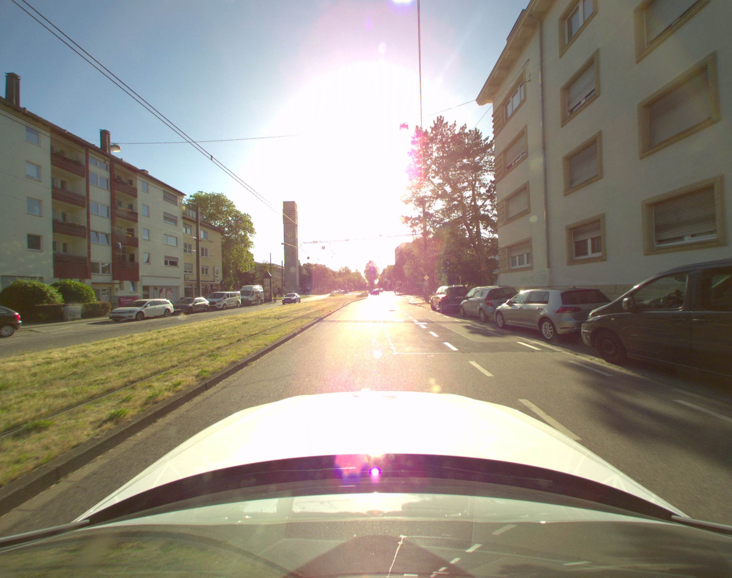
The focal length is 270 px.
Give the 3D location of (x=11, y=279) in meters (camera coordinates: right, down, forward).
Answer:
(-26.00, -0.57, 19.82)

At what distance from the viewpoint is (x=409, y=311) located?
1867 centimetres

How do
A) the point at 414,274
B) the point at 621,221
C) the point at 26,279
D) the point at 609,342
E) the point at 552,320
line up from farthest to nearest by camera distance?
the point at 414,274 > the point at 26,279 > the point at 621,221 > the point at 552,320 > the point at 609,342

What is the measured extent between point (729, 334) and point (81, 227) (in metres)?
37.6

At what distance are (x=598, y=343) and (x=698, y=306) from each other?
195 centimetres

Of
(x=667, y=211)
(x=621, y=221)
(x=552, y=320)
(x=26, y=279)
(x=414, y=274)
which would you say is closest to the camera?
(x=552, y=320)

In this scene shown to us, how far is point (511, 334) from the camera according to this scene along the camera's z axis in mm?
8831

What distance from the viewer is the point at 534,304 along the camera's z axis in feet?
26.9

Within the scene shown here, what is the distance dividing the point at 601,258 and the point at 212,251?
50313 millimetres

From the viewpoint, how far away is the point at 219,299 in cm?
3011

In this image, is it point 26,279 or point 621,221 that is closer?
point 621,221

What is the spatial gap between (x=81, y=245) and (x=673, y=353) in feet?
124

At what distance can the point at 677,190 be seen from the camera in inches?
312

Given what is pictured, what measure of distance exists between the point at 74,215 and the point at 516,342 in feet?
121

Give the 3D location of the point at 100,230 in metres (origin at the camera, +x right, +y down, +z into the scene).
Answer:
(-26.27, -5.45, 26.56)

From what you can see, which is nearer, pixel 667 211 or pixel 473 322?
pixel 667 211

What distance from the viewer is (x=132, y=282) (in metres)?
30.2

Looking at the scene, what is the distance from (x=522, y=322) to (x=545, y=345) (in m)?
1.85

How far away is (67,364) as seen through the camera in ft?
17.6

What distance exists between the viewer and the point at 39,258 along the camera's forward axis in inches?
846

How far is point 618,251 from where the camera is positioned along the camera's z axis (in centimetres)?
990

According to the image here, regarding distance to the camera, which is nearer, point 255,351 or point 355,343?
point 255,351

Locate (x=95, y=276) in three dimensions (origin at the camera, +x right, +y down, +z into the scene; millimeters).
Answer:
(-26152, -1035, 26017)
